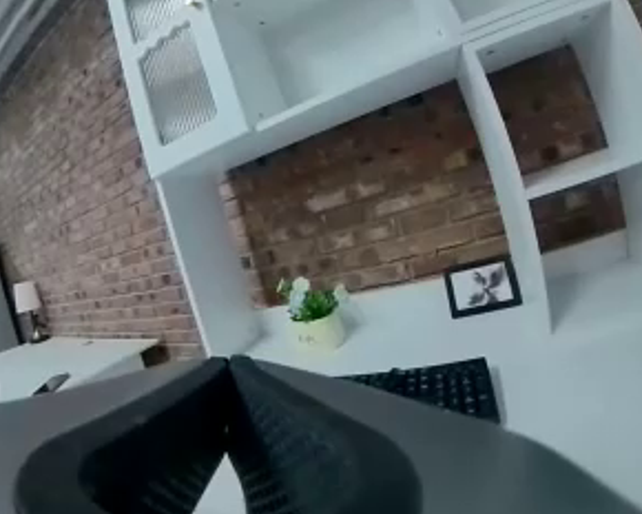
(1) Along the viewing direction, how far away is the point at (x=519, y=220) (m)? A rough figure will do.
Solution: 0.56 m.
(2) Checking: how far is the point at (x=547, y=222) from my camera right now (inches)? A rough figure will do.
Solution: 30 in.
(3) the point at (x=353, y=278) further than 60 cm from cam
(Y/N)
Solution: Y.
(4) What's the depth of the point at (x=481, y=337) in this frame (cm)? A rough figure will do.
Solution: 66 cm.
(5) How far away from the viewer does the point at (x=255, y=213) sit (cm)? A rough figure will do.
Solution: 100 cm.
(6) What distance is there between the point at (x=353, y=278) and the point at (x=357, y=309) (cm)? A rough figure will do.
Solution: 10 cm.
